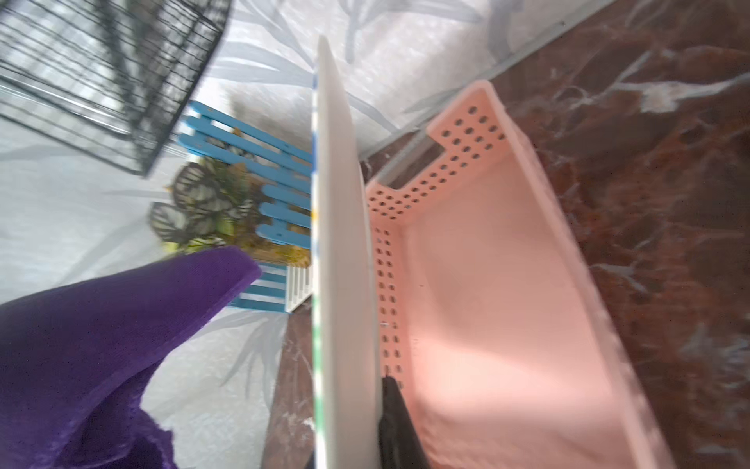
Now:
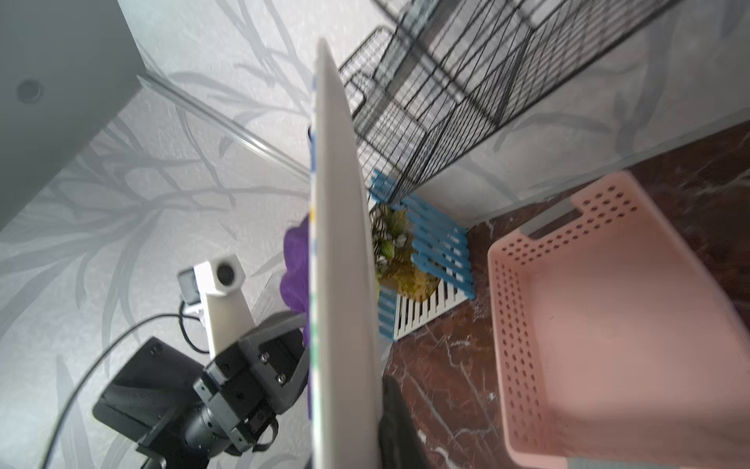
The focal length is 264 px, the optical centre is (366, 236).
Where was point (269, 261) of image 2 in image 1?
[84, 258]
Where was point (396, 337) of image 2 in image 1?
[289, 309]
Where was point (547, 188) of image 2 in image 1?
[422, 111]
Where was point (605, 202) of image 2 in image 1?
[467, 130]
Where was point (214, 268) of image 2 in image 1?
out of view
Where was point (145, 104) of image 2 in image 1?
out of view
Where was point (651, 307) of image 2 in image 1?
[517, 273]
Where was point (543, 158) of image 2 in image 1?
[409, 68]
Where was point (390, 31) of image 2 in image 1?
out of view
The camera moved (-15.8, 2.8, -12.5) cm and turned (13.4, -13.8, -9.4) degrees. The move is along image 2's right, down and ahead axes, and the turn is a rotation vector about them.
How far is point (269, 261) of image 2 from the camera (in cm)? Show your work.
Same point in image 1: (84, 258)
Lens distortion: small
With the camera's turn undone = (84, 258) rotated by (-13.4, 13.8, 9.4) degrees = (185, 277)
Disparity in x = 185 - 269 = -84 px
Pixels from centre = 185 - 366 = -181 px
Depth = (focal length × move right - pixels from centre × move ahead) / disparity = (264 × (-15.8) - (-181) × (-12.5)) / (-84) = (-4171.2 - 2262.5) / (-84) = -6433.7 / (-84) = 76.6 cm
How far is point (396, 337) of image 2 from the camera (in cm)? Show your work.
Same point in image 1: (289, 309)
Lens distortion: small
With the camera's turn undone = (289, 309) rotated by (-13.4, 13.8, 9.4) degrees = (334, 366)
Disparity in x = 334 - 396 = -62 px
Pixels from centre = 334 - 366 = -32 px
Depth = (focal length × move right - pixels from centre × move ahead) / disparity = (264 × (-15.8) - (-32) × (-12.5)) / (-62) = (-4171.2 - 400) / (-62) = -4571.2 / (-62) = 73.7 cm
